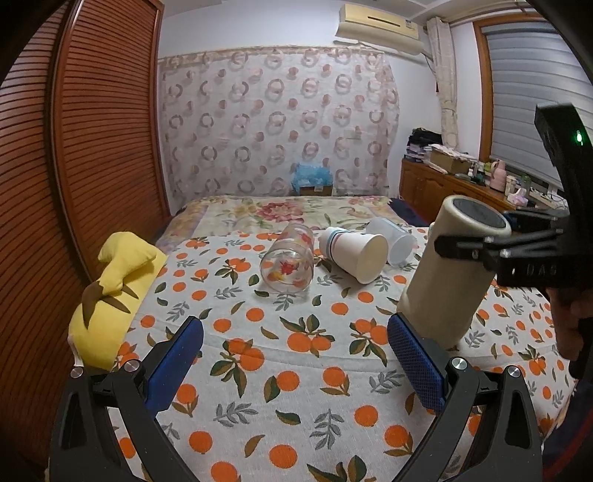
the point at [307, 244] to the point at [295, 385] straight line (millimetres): 173
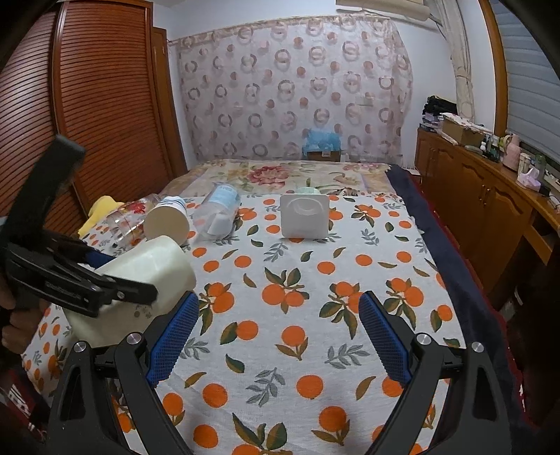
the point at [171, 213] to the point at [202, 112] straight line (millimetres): 2182
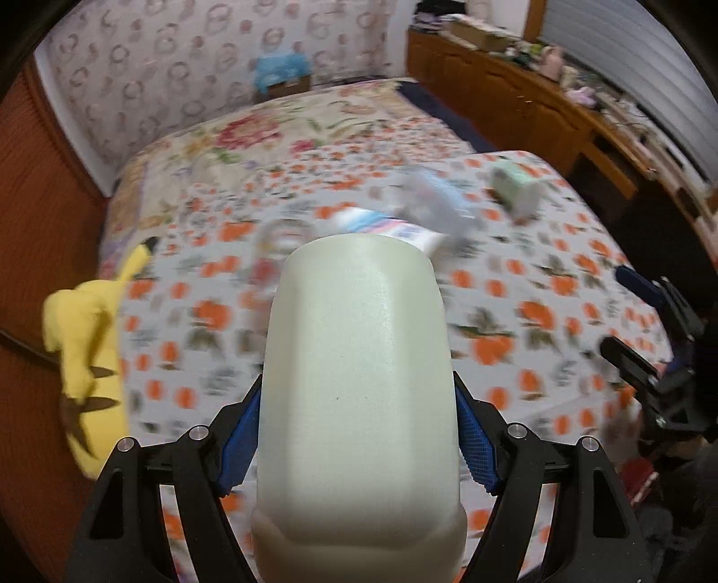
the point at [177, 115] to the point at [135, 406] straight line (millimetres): 1989
